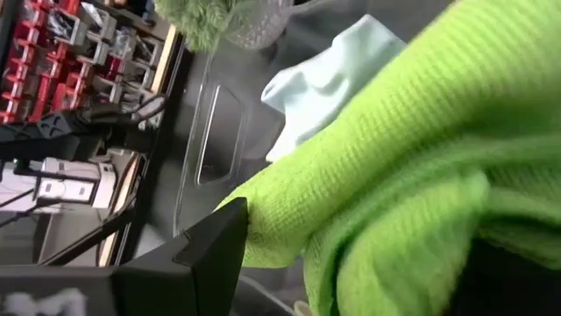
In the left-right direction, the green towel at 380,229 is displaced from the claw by 0.7 inches right.
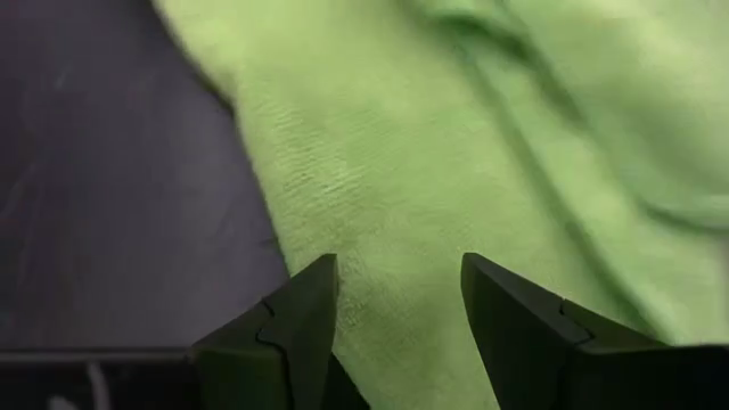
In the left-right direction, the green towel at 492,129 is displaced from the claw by 1.5 inches right.
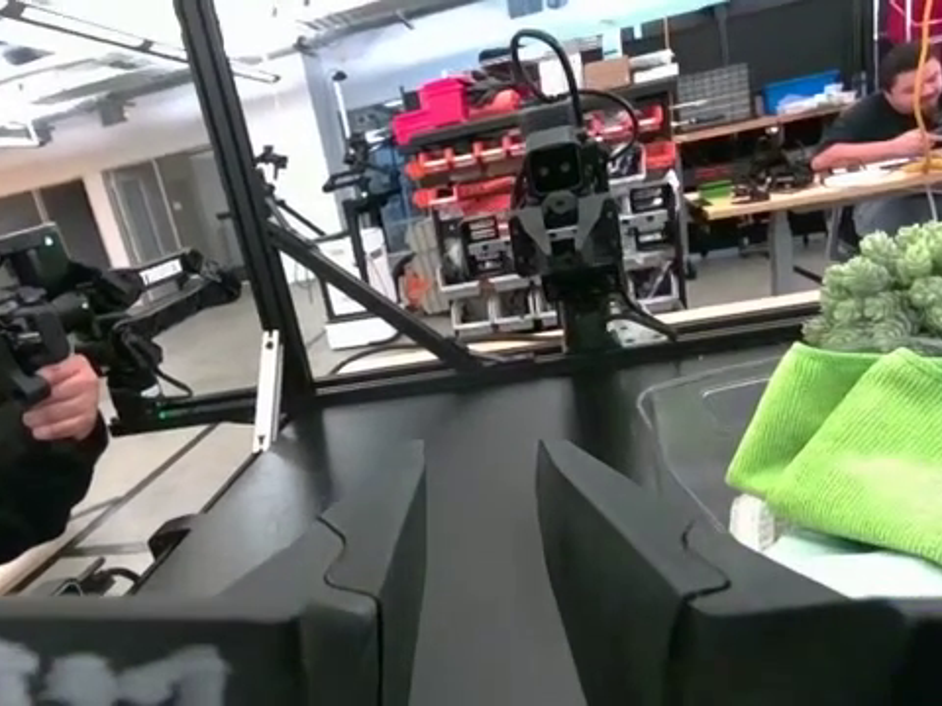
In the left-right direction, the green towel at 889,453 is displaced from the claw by 7.4 inches right.
